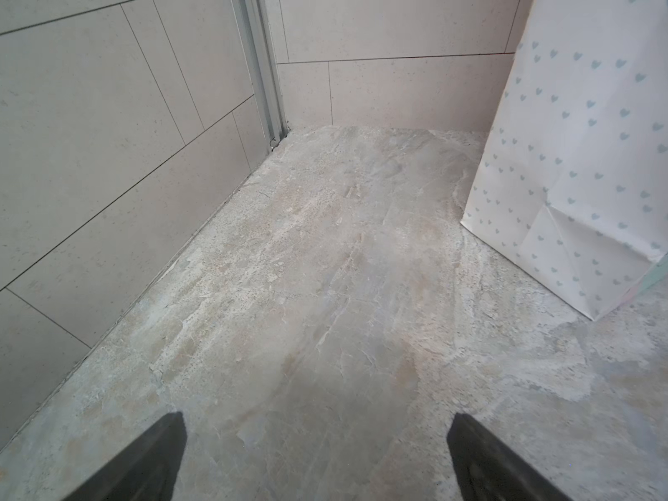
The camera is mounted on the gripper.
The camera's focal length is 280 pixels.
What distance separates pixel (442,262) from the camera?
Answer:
23.4cm
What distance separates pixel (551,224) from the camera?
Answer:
19.3cm
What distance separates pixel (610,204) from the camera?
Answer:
16.4cm
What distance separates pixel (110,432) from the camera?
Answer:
16.3cm
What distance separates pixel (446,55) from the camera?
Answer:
37.6cm
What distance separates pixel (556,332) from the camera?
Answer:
18.6cm
